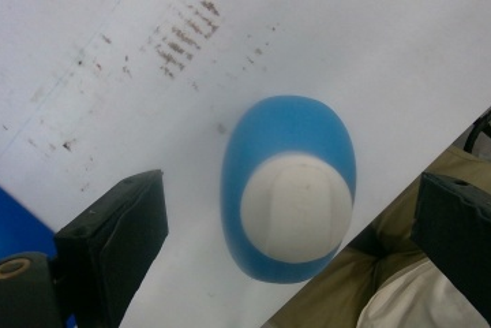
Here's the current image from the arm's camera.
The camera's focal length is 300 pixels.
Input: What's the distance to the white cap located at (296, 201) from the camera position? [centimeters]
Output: 7.7 centimeters
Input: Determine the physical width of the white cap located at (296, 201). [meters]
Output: 0.032 meters
